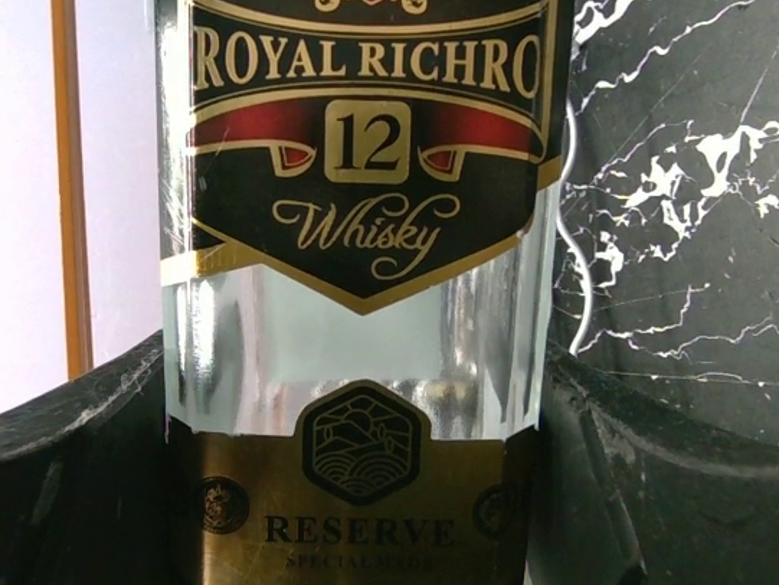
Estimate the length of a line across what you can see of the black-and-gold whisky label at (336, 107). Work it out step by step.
Actual size ~ 5.9 cm
Endpoints: (163, 107), (562, 107)
Apparent size = 562 - 163 = 399 px
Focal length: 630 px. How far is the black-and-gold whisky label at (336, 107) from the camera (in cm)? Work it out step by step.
Distance = focal length * actual size / apparent size = 630 * 5.9 / 399 = 9.3 cm
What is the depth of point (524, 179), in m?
0.090
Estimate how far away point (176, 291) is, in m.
0.094
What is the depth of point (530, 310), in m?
0.096
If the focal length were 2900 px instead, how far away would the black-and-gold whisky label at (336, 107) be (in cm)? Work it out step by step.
Distance = focal length * actual size / apparent size = 2900 * 5.9 / 399 = 42.9 cm
